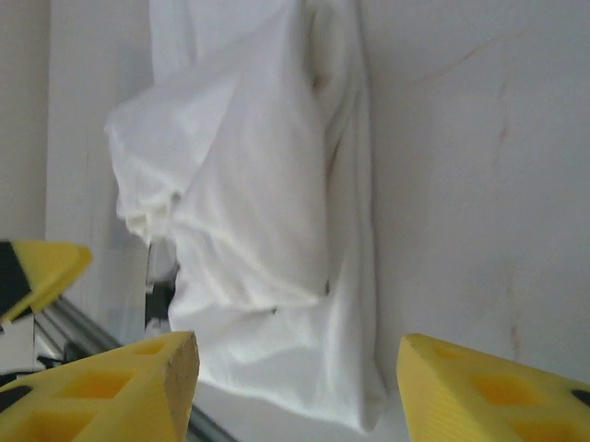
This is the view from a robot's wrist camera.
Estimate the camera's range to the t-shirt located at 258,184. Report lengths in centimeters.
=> 13.9
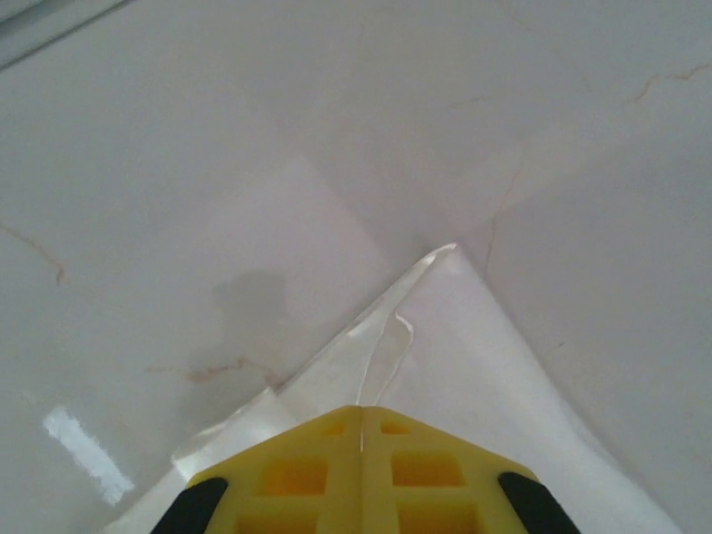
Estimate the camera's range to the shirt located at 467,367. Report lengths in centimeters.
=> 21.6
